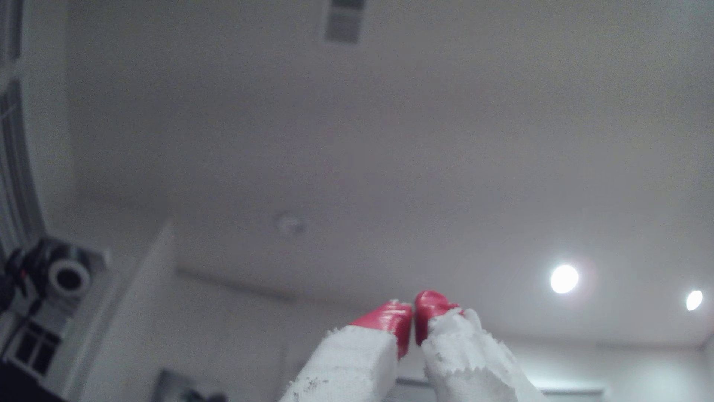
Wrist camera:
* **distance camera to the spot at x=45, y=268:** 12 inches
